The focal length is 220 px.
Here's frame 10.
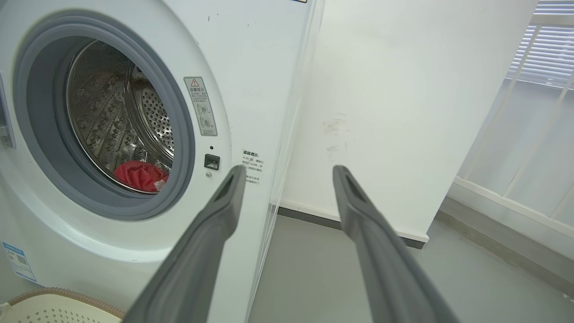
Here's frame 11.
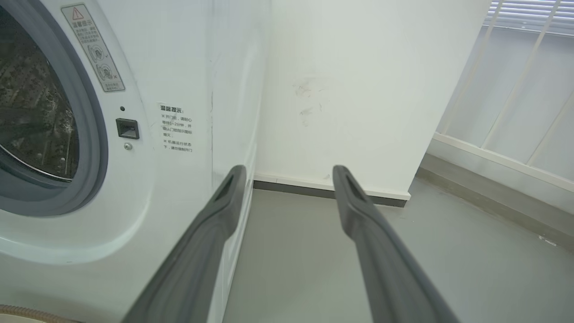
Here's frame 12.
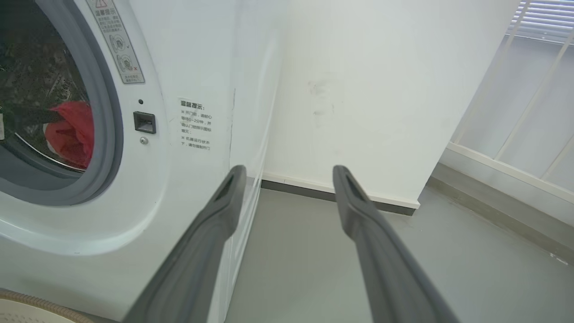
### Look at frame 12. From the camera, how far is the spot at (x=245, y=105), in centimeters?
Seen from the camera, the spot at (x=245, y=105) lies at a depth of 25.9 centimeters.

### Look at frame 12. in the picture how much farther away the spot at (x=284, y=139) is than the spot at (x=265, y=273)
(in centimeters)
Behind the spot at (x=265, y=273), at a greater camera distance, sits the spot at (x=284, y=139), by 26.3 centimeters.

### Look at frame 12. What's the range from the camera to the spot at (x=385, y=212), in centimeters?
The range from the camera to the spot at (x=385, y=212) is 99.8 centimeters.

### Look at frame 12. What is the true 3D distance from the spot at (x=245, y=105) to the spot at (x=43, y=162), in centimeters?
As the crow flies, the spot at (x=245, y=105) to the spot at (x=43, y=162) is 41.0 centimeters.

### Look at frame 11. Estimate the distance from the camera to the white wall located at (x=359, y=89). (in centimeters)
Looking through the camera, the white wall located at (x=359, y=89) is about 81.4 centimeters away.

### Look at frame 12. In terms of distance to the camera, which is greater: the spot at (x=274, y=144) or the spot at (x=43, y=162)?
Of the spot at (x=274, y=144) and the spot at (x=43, y=162), the one farther from the camera is the spot at (x=274, y=144).

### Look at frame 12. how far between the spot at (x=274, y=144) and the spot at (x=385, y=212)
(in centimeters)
The Euclidean distance from the spot at (x=274, y=144) to the spot at (x=385, y=212) measures 59.2 centimeters.

